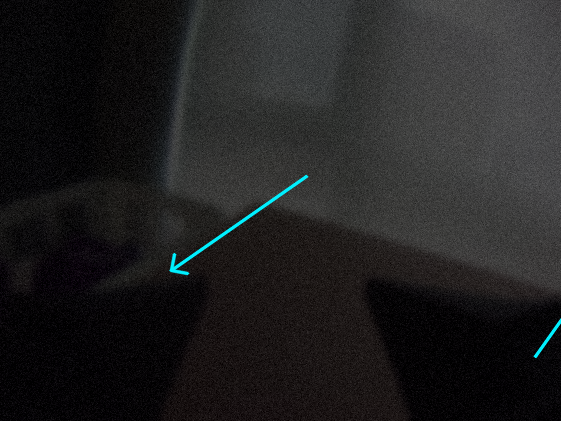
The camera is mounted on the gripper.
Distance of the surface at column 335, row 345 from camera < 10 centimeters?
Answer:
No
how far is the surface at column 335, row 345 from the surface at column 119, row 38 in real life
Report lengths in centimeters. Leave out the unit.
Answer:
127.6
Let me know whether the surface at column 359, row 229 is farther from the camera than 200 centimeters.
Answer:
No
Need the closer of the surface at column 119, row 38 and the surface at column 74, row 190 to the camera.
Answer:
surface at column 74, row 190
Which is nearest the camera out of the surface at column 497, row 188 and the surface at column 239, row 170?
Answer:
surface at column 497, row 188
